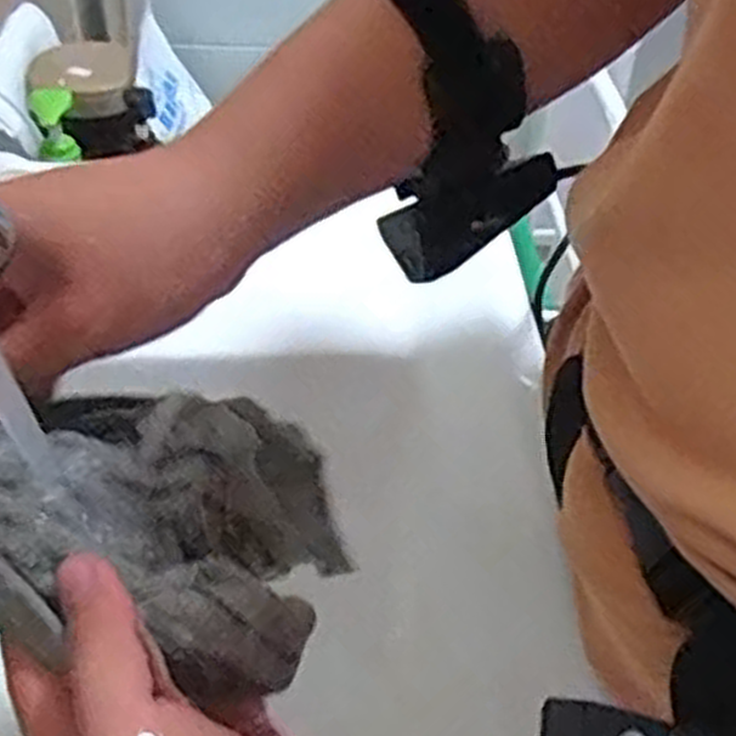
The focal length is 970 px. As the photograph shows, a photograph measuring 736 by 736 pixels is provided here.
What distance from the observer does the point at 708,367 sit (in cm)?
24.8

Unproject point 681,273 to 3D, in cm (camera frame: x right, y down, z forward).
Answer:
(7.9, -2.4, 24.8)

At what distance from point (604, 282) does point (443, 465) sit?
291 mm

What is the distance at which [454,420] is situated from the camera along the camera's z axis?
0.567 metres

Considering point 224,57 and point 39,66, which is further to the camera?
point 224,57

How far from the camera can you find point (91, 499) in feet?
0.954

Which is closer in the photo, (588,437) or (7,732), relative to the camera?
(588,437)

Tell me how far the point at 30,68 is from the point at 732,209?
0.700m

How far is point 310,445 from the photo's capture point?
1.323 ft

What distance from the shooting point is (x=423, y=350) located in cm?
56.6

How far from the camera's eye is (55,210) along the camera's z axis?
11.95 inches

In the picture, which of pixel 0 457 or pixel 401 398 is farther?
pixel 401 398

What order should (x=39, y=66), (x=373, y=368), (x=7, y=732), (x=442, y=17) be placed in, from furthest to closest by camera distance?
(x=39, y=66) > (x=373, y=368) > (x=7, y=732) > (x=442, y=17)

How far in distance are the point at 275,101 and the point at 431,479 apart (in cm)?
29.2

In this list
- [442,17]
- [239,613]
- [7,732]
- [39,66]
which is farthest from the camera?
[39,66]

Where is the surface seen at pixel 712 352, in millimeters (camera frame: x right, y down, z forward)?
(86, -4, 246)

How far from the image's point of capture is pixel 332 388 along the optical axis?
557 millimetres

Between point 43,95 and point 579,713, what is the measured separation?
2.039 feet

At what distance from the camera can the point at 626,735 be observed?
0.253 m

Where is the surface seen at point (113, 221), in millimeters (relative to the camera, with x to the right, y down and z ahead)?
(-80, -46, 304)

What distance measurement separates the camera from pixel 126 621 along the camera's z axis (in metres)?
0.259

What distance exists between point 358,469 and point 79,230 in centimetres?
29.0

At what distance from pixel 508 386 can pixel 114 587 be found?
34.1 centimetres
